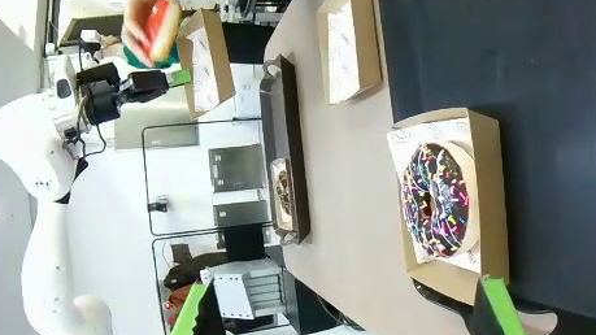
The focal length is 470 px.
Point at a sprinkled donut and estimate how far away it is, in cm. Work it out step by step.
Location: (440, 203)
Endpoints: (436, 143), (442, 257)
Apparent span = √((442 - 436)² + (257 - 143)²) = 114 px
Physical span ≈ 8.9 cm
Depth = focal length · physical span / apparent span = 470 · 8.9 / 114 = 36.7 cm
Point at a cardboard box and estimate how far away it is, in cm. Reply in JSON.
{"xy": [200, 39], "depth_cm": 64.0}
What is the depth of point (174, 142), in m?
4.010
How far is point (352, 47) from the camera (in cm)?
59.5
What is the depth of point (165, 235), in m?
3.942
